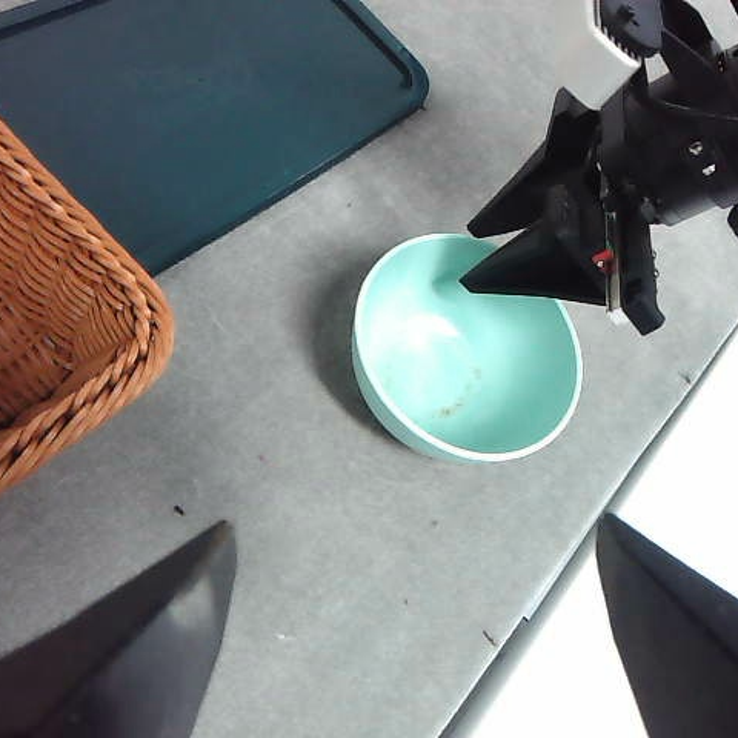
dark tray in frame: yep
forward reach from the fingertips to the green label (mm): green label not visible
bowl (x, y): (469, 362)
